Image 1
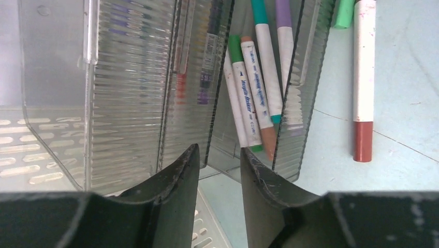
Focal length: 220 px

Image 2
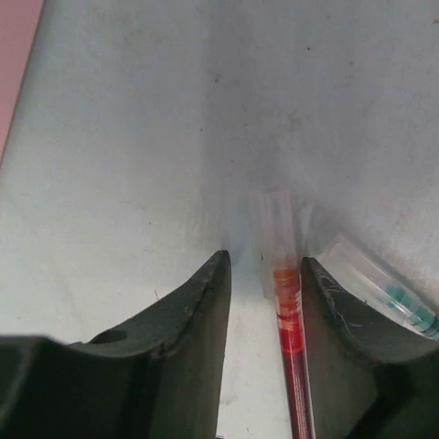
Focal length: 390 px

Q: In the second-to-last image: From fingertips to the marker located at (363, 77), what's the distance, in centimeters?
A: 11.9 cm
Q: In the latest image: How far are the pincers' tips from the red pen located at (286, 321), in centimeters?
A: 2.7 cm
